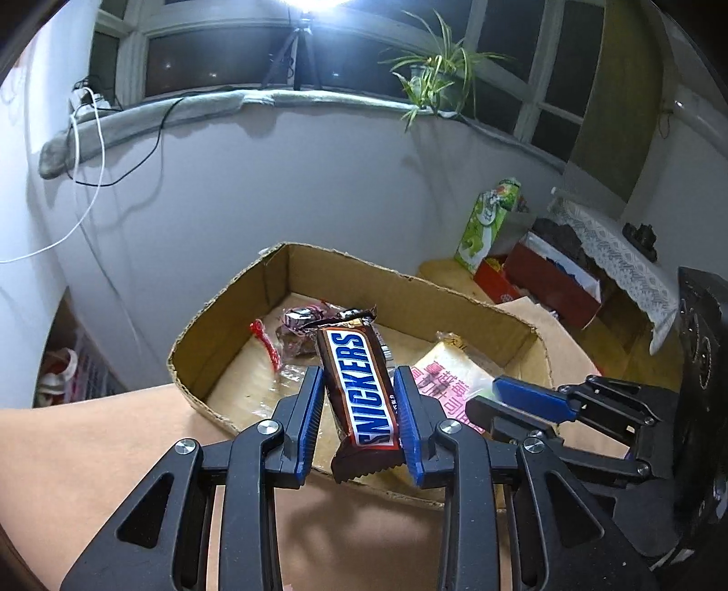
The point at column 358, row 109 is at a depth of 44.8 cm.
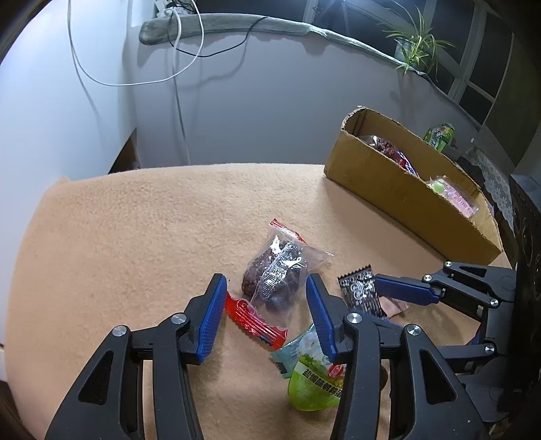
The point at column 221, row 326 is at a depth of 12.0 cm.
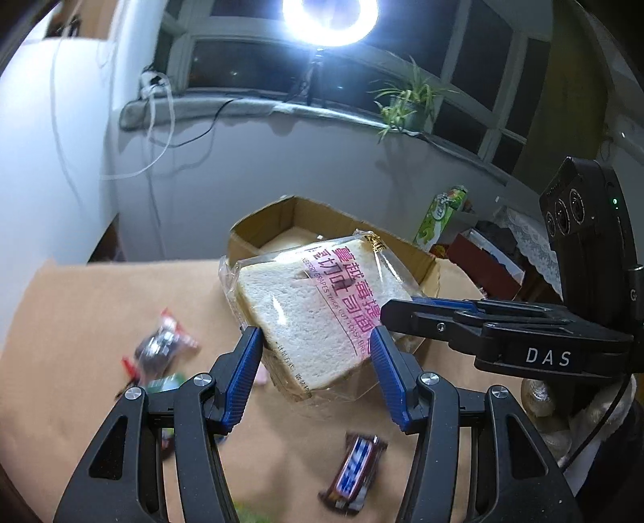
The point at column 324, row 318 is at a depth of 12.3 cm.
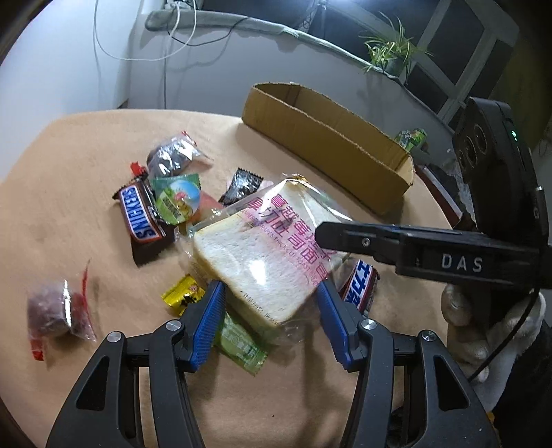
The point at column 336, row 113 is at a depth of 35.5 cm.
